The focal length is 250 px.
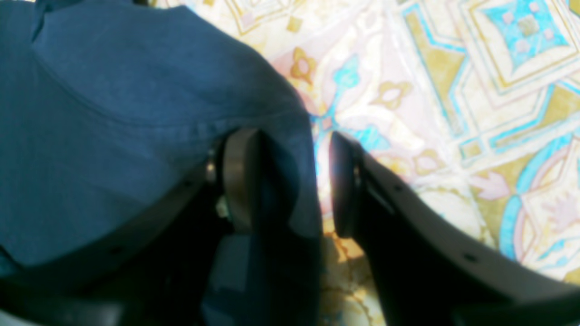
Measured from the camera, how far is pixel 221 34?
12.8cm

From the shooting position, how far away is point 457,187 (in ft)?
0.35

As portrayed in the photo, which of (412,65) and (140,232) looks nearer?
(140,232)

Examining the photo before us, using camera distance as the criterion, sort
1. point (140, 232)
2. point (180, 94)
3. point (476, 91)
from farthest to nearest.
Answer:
1. point (180, 94)
2. point (476, 91)
3. point (140, 232)

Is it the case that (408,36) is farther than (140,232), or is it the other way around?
(408,36)

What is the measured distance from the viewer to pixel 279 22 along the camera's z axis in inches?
5.00

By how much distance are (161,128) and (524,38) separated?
0.17 meters

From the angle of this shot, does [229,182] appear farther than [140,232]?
Yes

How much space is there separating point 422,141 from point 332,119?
41 mm

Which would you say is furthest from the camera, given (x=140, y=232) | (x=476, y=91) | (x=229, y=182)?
(x=476, y=91)

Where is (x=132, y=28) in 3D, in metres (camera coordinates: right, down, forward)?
(-0.086, -0.074, 0.134)

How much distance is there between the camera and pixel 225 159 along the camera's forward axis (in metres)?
0.09

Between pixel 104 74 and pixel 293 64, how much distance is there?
10.6 centimetres

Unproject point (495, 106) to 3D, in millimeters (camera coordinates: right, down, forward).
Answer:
(86, -24, 103)

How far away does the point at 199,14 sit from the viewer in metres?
0.14

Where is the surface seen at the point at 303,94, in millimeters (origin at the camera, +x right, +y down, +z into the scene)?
(7, -34, 120)

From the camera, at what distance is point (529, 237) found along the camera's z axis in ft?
0.33

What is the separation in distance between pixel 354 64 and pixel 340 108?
0.02m

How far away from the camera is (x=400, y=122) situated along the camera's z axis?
112 millimetres

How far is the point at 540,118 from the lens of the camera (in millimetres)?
99

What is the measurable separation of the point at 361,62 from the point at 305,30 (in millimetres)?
33

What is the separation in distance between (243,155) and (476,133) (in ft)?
0.32

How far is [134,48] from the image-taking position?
13.3cm
